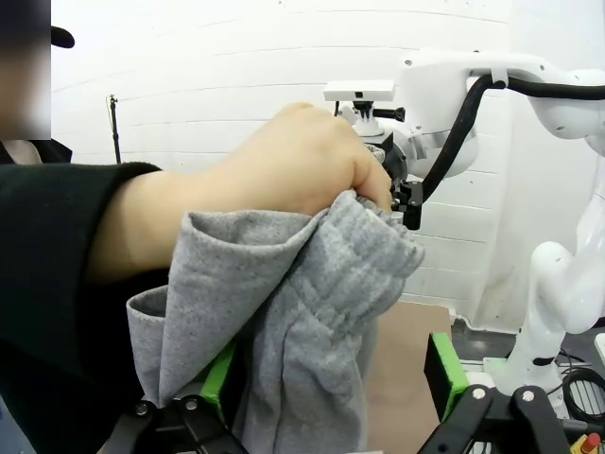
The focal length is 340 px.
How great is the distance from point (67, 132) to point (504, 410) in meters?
3.014

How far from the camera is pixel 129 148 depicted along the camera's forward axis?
2129 millimetres

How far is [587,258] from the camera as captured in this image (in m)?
0.471

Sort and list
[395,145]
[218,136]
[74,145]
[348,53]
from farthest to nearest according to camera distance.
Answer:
[74,145] > [218,136] > [348,53] > [395,145]

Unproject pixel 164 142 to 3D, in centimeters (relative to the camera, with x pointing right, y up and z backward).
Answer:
(-88.3, 57.3, -204.6)

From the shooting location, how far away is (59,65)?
6.624 feet

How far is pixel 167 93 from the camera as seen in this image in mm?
1902

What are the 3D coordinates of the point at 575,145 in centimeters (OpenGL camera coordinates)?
(141.1, 44.0, -130.8)

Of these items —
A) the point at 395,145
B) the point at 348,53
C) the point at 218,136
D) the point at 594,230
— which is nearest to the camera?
the point at 395,145

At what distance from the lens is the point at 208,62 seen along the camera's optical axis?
1775mm

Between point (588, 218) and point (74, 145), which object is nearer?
point (588, 218)

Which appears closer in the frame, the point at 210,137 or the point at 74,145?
the point at 210,137

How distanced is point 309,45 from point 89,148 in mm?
1800

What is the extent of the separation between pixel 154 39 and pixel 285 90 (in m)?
0.932

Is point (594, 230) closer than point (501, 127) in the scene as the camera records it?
Yes

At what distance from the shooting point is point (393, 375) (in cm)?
65.4

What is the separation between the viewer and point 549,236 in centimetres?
153.1

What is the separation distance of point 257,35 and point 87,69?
4.452ft

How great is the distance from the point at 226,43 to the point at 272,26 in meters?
0.287

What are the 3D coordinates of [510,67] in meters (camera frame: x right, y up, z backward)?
(0.268, 0.208, -0.342)

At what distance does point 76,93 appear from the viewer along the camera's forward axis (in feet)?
6.785

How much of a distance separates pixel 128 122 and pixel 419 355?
7.288 ft

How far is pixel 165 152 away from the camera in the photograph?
2072 millimetres
